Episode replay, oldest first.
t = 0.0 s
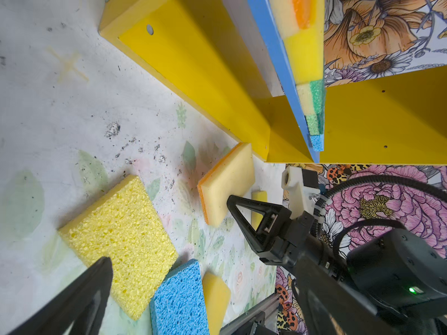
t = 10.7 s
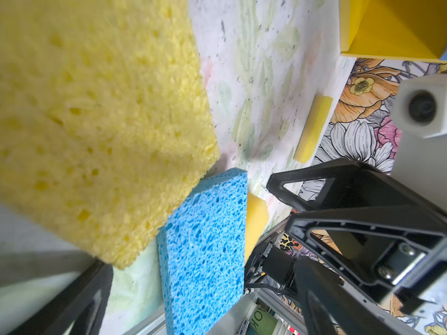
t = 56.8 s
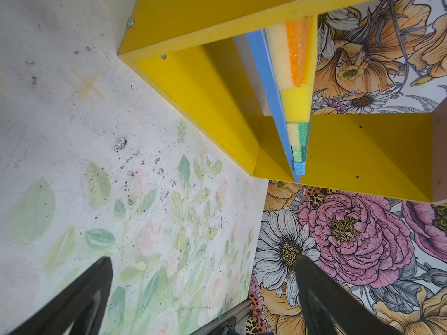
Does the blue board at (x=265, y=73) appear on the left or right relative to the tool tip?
right
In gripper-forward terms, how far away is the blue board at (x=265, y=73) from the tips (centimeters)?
11.6 centimeters
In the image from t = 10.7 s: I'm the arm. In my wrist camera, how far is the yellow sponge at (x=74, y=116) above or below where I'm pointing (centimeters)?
up: 7.5 centimeters
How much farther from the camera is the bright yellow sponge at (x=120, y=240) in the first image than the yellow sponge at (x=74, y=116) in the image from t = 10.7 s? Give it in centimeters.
13.1 centimeters
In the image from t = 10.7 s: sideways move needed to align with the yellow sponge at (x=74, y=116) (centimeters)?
left: 3.4 centimeters
